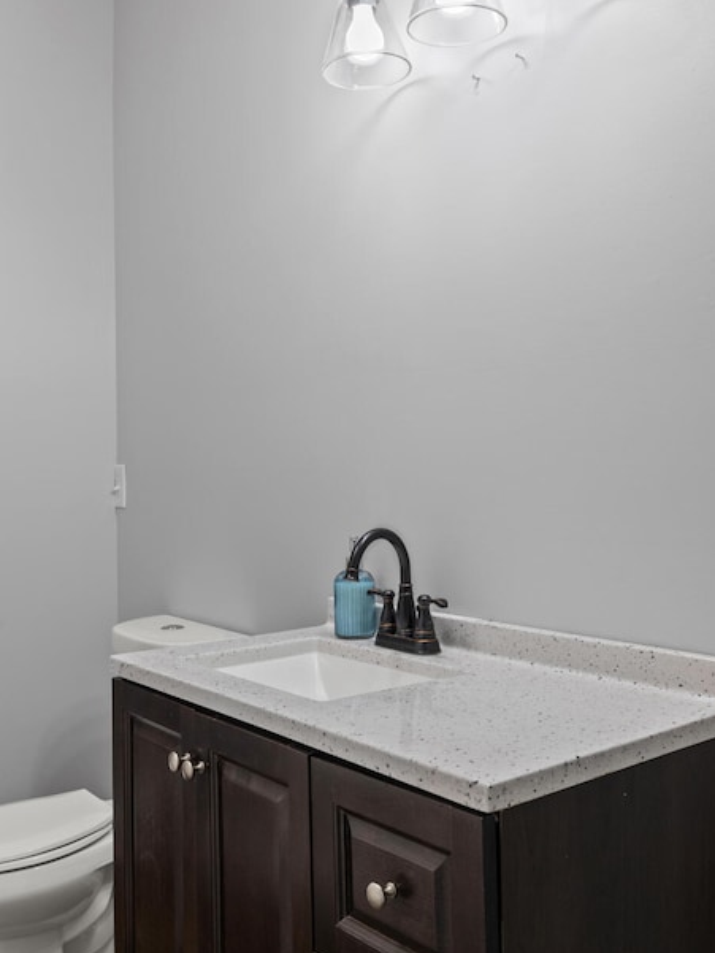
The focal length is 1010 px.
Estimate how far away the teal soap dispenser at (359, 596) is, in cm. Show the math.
Opposite edges: (356, 540), (356, 640)
Actual size ≈ 18.7 cm
Size in the image = 640 − 540 = 100 px
Distance = focal length × actual size / size in the image = 1010 × 18.7 / 100 = 188.9 cm
